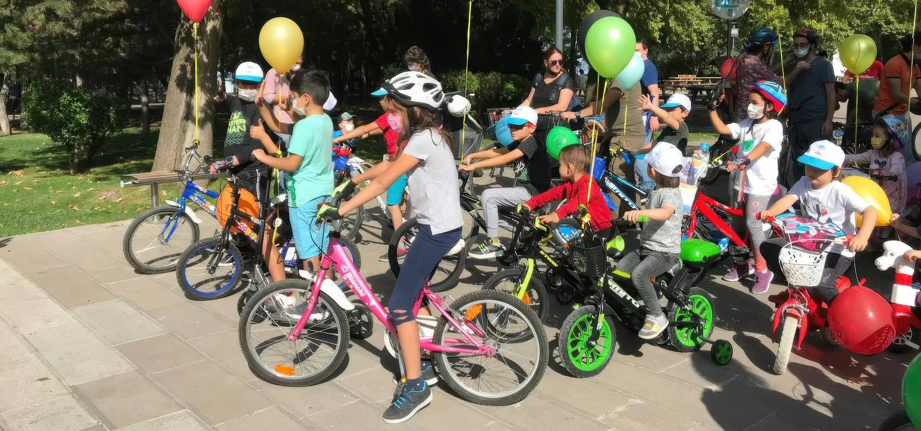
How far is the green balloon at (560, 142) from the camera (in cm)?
667.2
